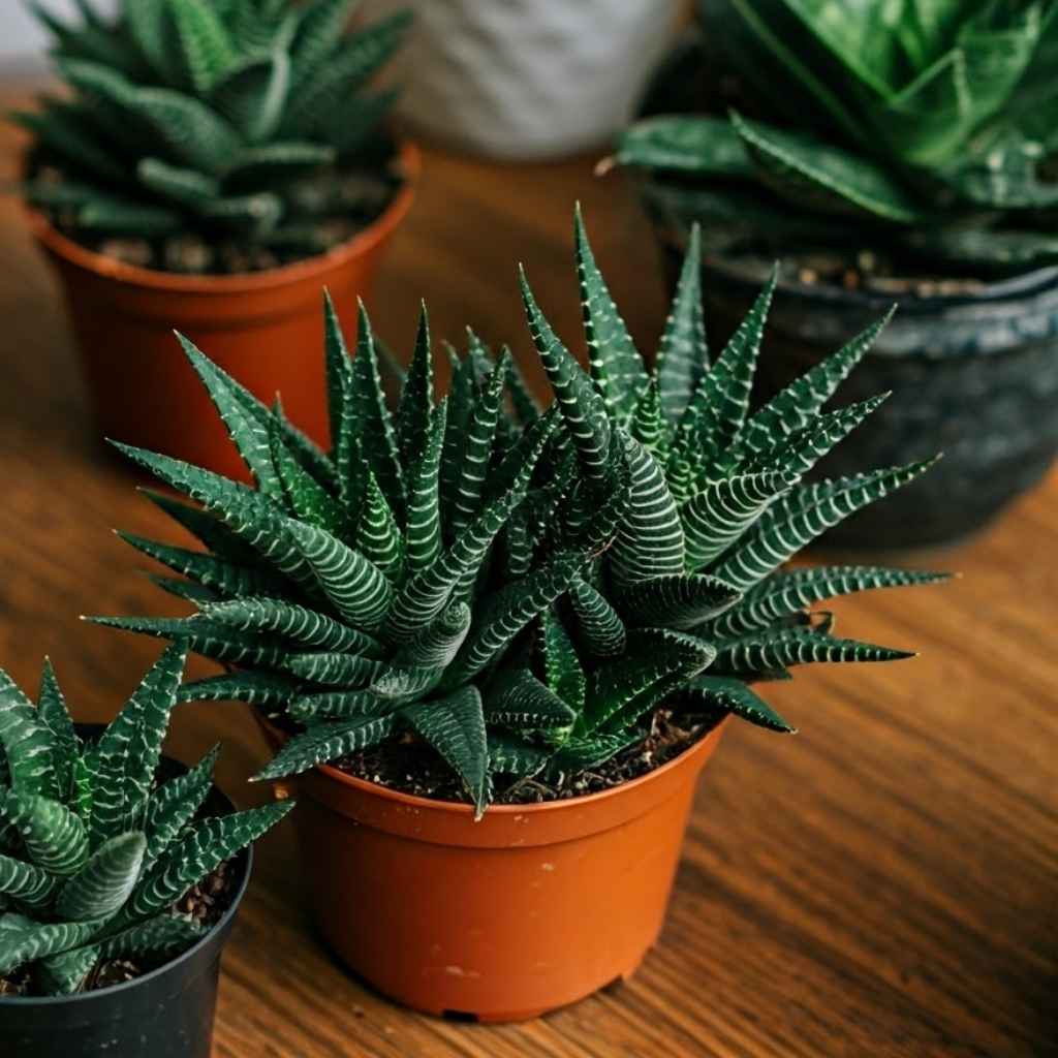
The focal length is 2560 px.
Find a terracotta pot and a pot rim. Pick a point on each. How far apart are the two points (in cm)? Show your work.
Terracotta pot: at (492, 887), depth ≈ 59.5 cm
Pot rim: at (510, 807), depth ≈ 57.1 cm
Difference across the image ≈ 2.1 cm
Depth difference = 59.5 - 57.1 = 2.4 cm
Straight-line distance = √(difference across the image² + depth difference²) = √(2.1² + 2.4²) = 3.2 cm
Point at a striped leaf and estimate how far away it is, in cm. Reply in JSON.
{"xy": [809, 591], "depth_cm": 59.2}
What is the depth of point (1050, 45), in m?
0.715
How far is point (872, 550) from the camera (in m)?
0.787
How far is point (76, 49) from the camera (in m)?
0.798
